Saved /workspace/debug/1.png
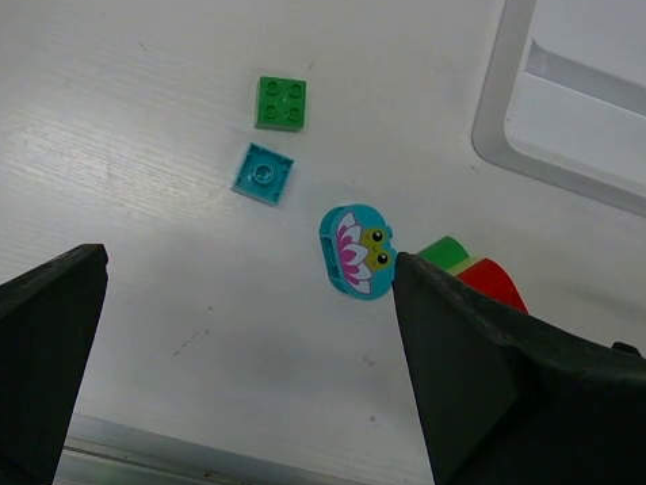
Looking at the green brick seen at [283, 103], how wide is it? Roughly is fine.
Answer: 3 cm
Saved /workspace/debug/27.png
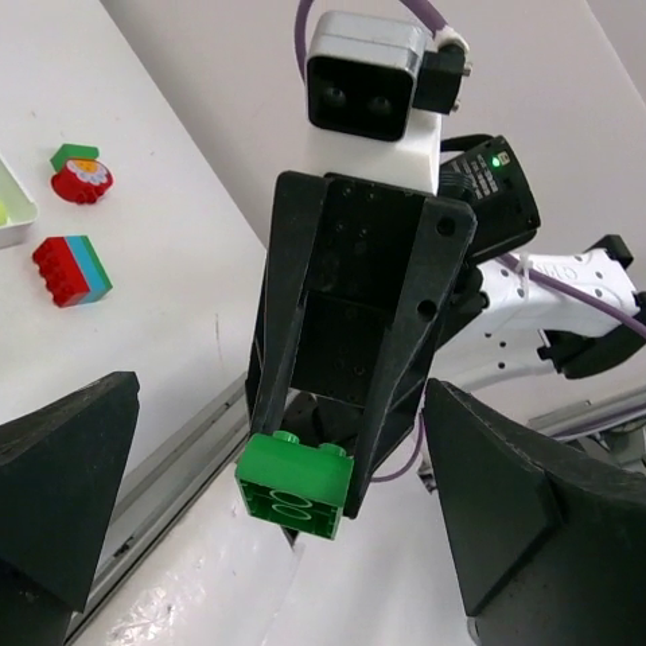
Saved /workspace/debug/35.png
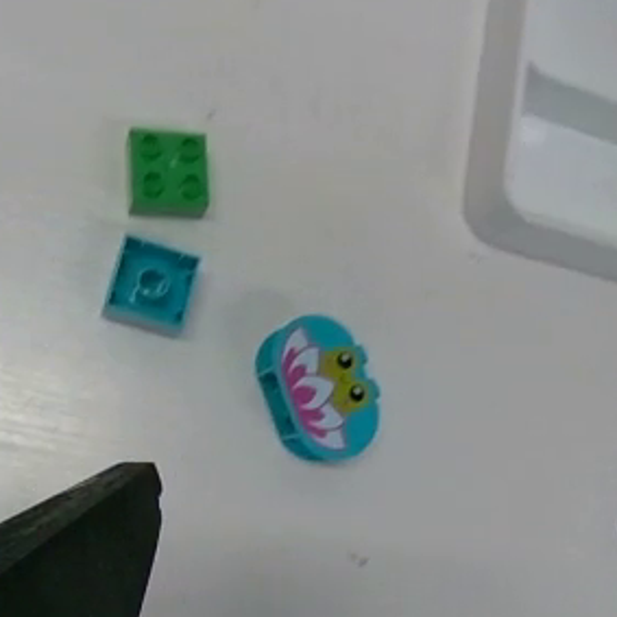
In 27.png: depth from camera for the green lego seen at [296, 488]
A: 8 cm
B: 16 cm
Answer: B
